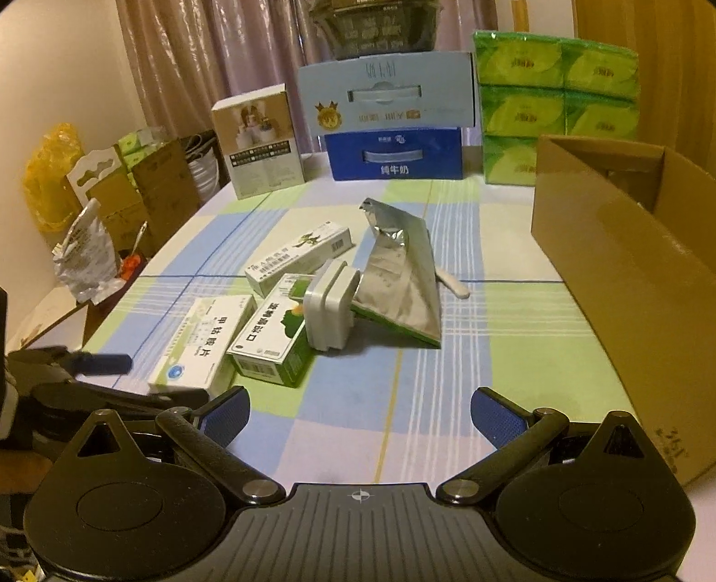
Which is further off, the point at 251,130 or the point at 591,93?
the point at 251,130
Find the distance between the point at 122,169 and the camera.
117.7 cm
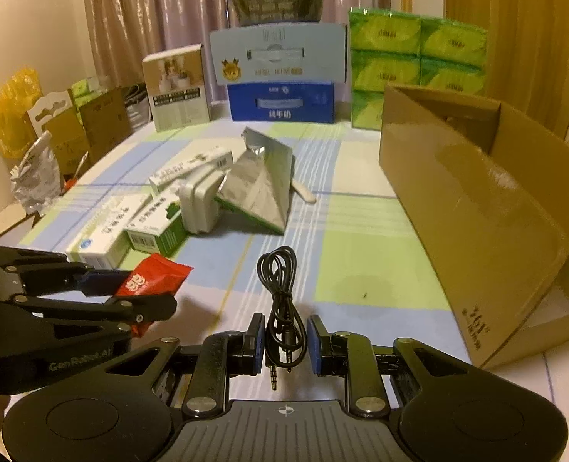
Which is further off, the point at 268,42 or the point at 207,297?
the point at 268,42
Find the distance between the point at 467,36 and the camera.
34.5 cm
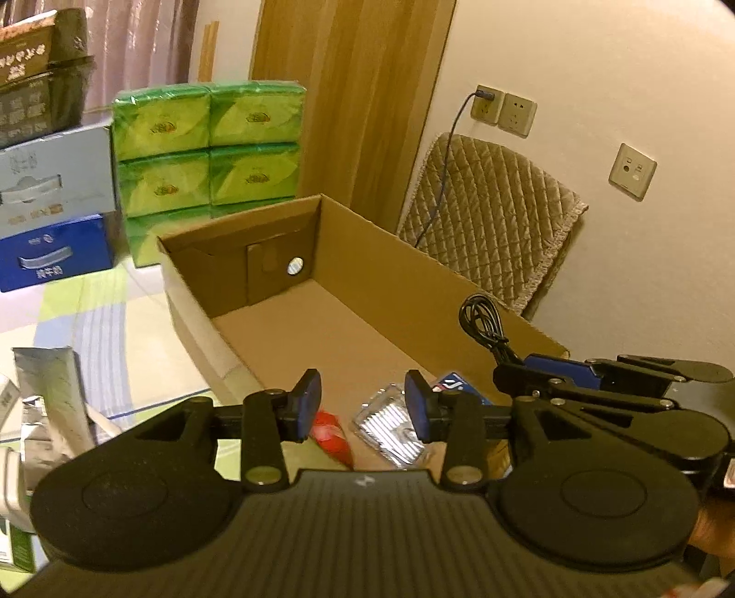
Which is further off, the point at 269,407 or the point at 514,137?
the point at 514,137
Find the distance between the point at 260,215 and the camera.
35.1 cm
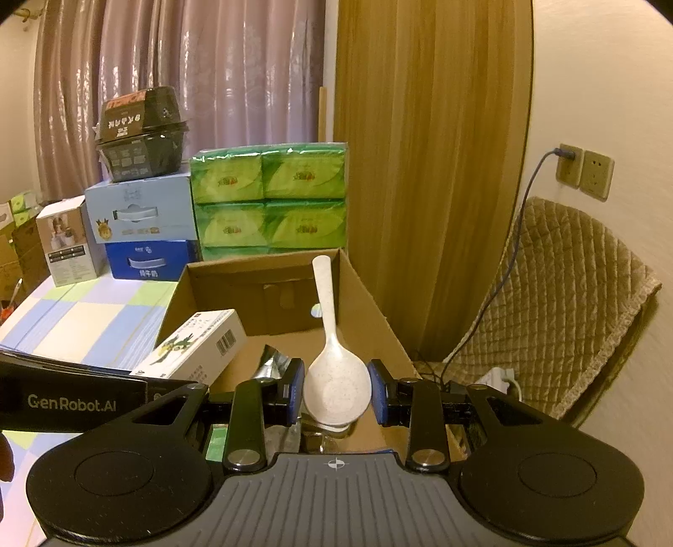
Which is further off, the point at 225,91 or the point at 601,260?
the point at 225,91
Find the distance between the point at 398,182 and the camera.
69.0 cm
